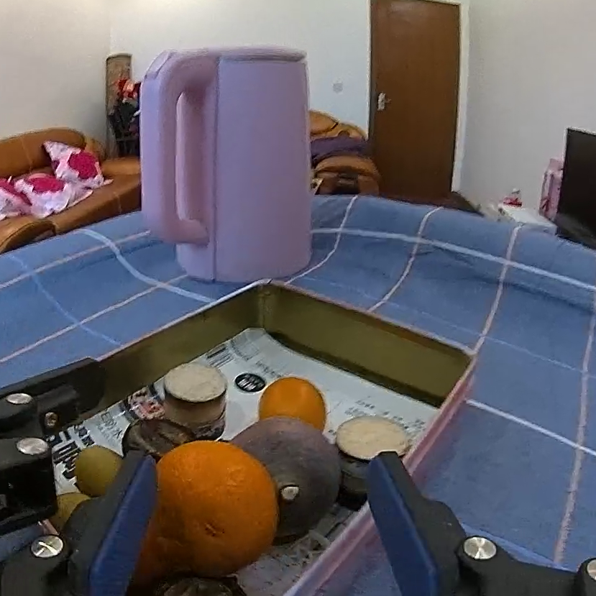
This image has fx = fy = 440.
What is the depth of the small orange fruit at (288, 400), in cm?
22.0
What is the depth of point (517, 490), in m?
0.187
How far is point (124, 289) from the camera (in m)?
0.389
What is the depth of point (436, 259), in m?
0.383
